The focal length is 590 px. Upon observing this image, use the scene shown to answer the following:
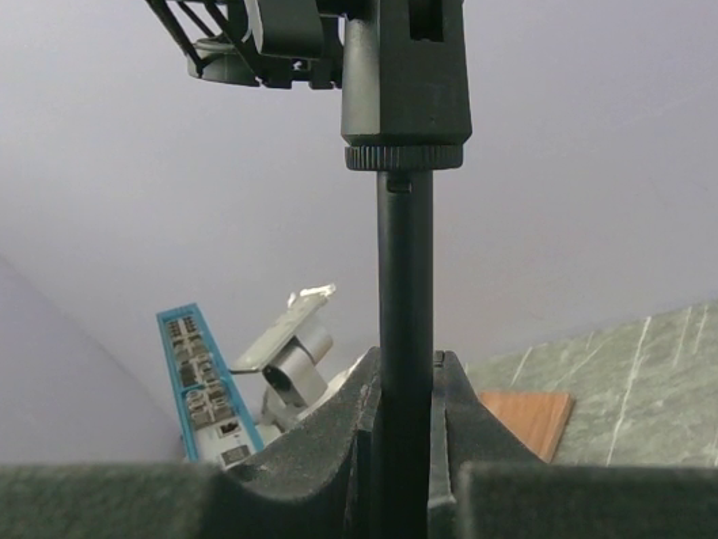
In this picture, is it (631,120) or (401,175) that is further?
(631,120)

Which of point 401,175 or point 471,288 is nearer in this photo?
point 401,175

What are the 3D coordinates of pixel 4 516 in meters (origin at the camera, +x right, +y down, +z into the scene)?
(-0.019, 0.014, 0.034)

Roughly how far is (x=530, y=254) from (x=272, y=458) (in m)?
0.612

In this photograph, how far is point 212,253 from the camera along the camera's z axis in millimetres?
824

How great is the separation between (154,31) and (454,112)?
2.136 feet

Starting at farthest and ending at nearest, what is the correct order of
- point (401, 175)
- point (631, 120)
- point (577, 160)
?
1. point (577, 160)
2. point (631, 120)
3. point (401, 175)

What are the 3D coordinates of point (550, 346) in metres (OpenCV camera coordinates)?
(0.237, 0.096, 0.703)

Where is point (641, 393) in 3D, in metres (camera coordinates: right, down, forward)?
(0.288, 0.126, 0.565)

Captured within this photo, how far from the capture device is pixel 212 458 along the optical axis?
35.1cm

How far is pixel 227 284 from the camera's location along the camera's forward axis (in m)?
0.847

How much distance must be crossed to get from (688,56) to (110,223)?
73.4 centimetres

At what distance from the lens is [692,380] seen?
53.8 cm

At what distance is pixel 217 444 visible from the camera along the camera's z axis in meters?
0.362

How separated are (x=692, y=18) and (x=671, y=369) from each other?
0.332 meters

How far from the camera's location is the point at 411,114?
0.313 ft

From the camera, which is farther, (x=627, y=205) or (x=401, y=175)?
(x=627, y=205)

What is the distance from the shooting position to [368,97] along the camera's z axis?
9.7 cm

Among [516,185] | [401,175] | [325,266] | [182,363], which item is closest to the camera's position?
[401,175]

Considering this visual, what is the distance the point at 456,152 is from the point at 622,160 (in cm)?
52.8

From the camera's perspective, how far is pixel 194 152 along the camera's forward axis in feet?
2.415

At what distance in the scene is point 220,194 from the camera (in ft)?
2.492

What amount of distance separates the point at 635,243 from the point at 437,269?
0.230 metres
